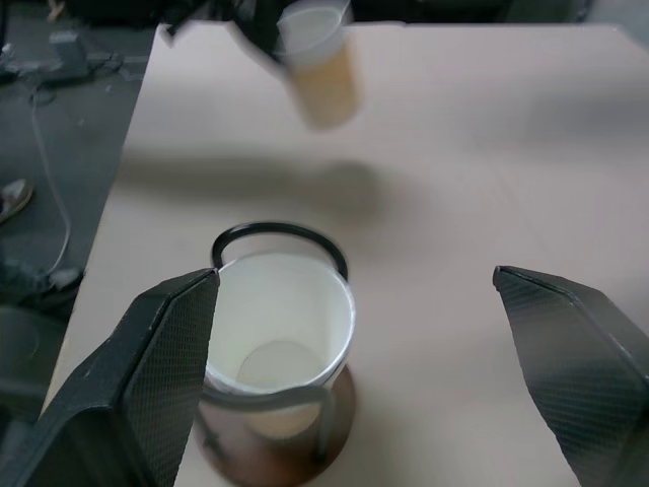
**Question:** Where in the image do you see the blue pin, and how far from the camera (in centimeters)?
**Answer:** No blue pin in this image

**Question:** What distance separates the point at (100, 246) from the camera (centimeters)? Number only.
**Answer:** 33.4

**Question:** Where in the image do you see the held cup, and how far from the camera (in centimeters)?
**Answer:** (318, 66), 31.9 cm

